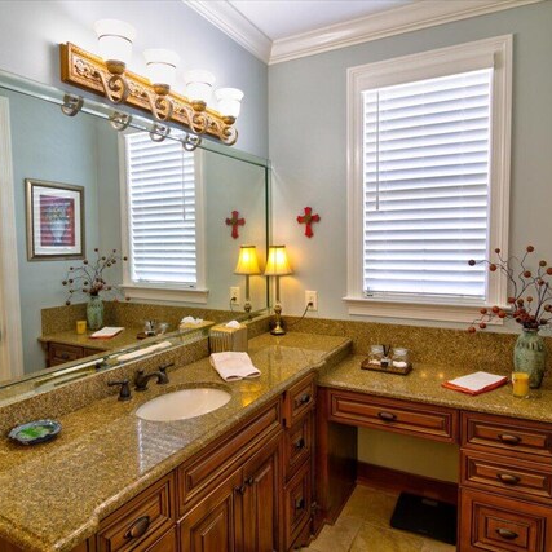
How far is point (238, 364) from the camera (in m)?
1.951
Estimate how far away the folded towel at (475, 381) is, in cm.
200.0
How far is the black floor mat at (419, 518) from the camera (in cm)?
228.9
